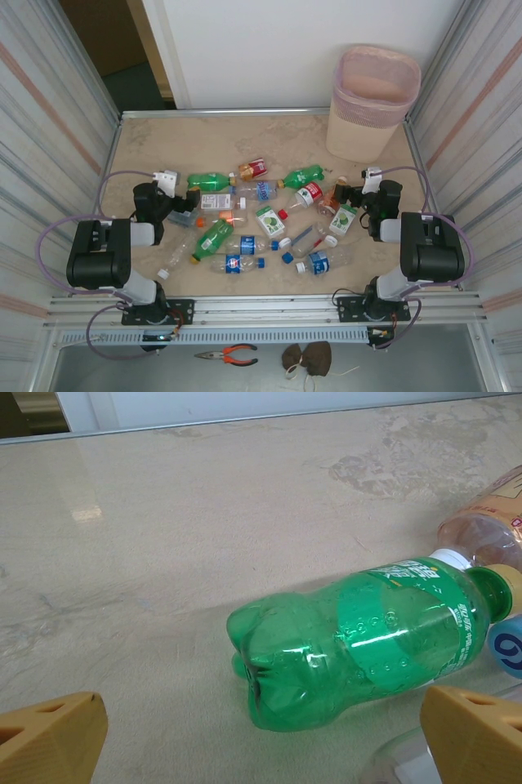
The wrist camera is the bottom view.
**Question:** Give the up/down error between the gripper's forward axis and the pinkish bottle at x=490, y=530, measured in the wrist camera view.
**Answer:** Up by 0.017 meters

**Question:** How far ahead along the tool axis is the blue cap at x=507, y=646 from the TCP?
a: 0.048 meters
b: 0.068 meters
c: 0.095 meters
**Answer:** b: 0.068 meters

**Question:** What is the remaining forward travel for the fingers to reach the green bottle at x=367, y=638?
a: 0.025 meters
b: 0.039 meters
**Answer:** b: 0.039 meters

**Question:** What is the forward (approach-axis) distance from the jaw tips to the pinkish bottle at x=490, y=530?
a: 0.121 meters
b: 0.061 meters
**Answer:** a: 0.121 meters

